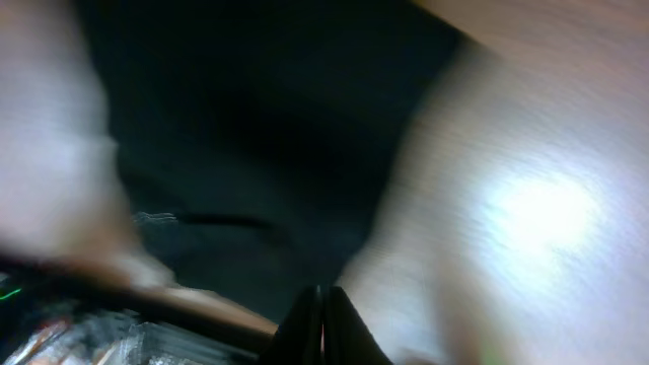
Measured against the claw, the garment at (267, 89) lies left.
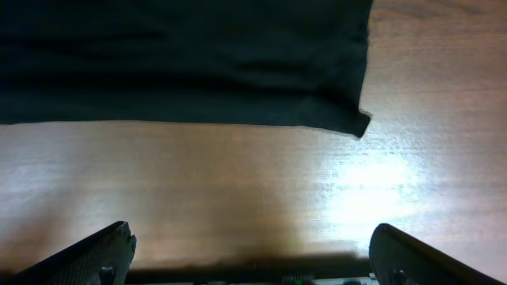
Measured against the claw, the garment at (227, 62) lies left.
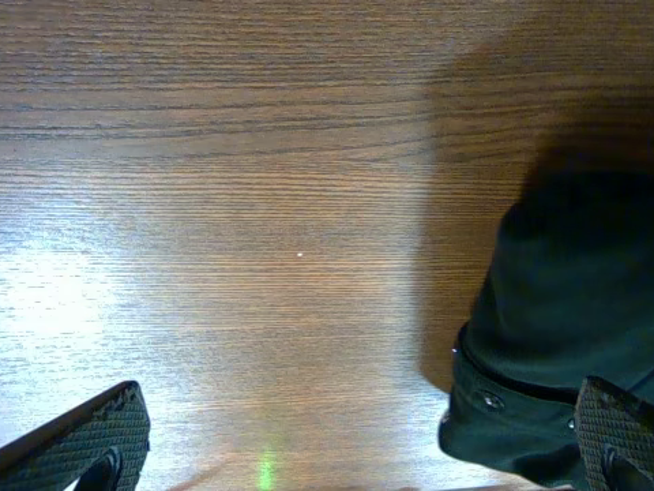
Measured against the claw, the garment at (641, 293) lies right.
